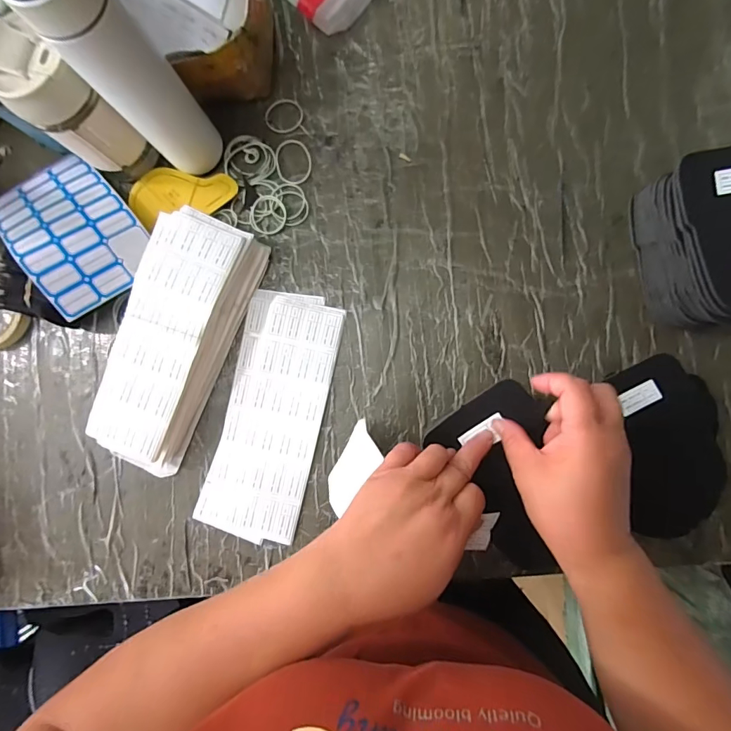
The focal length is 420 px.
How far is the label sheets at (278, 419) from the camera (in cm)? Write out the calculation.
Opposite edges: (301, 295), (240, 538)
Real span ≈ 28.0 cm
Apparent span = sqrt((301 - 240)^2 + (538 - 295)^2) = 251 px
Distance = focal length * real span / apparent span = 420 * 28.0 / 251 = 46.9 cm
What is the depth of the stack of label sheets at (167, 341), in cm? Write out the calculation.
Opposite edges: (221, 221), (119, 457)
Real span ≈ 28.0 cm
Apparent span = sqrt((221 - 119)^2 + (457 - 221)^2) = 257 px
Distance = focal length * real span / apparent span = 420 * 28.0 / 257 = 45.8 cm
